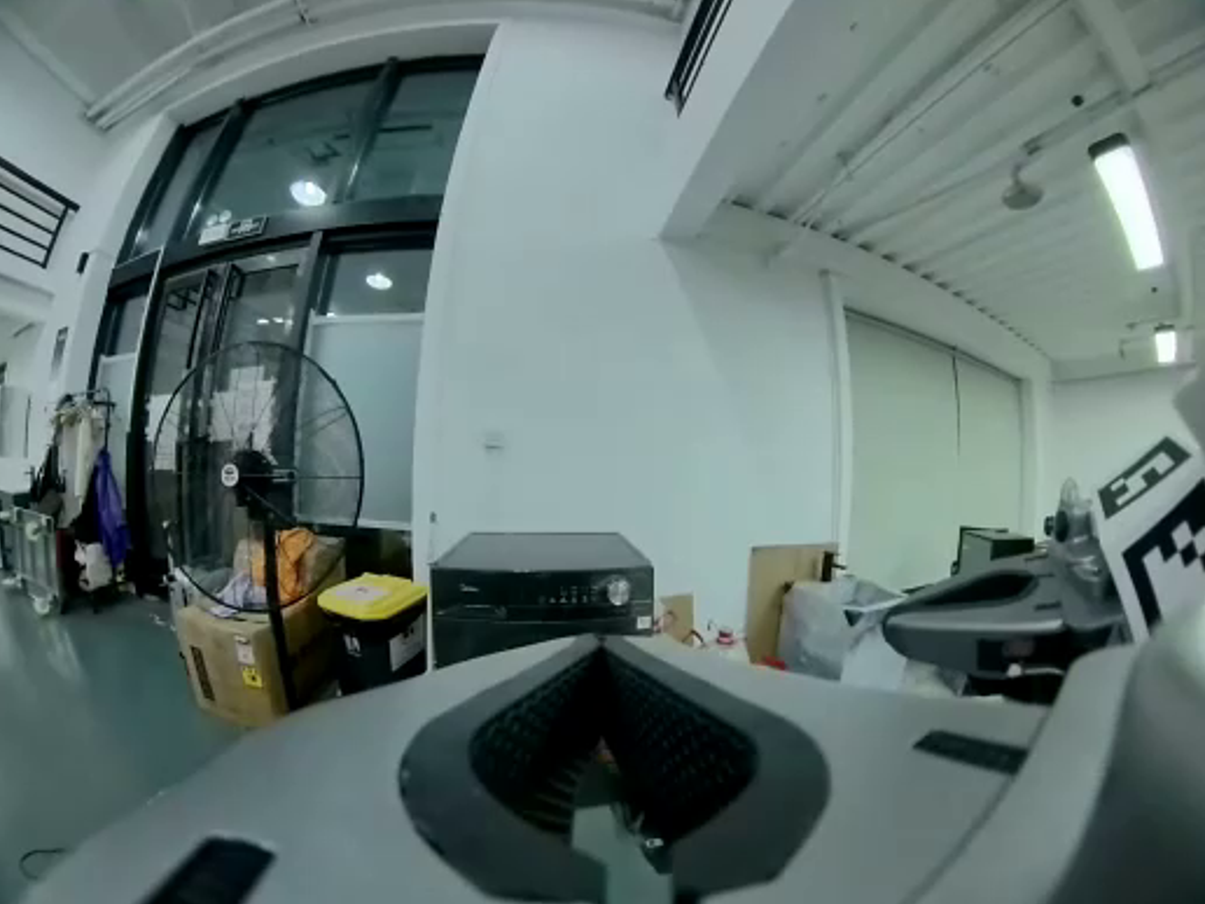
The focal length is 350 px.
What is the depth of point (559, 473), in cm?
164.3
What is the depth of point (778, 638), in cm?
175.3
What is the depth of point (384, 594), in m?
1.306
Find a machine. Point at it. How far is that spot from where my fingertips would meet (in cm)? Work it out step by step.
Where the fingertips would meet: at (616, 625), depth ≈ 11.0 cm
Machine: at (540, 578), depth ≈ 86.5 cm
Ahead = object depth − fingertip depth = 86.5 − 11.0 = 75.5 cm
Right of the fingertips ≈ -13.7 cm
Down from the fingertips ≈ 23.7 cm
Distance = √(ahead² + right² + down²) = √(75.5² + (-13.7)² + 23.7²) = 80.3 cm
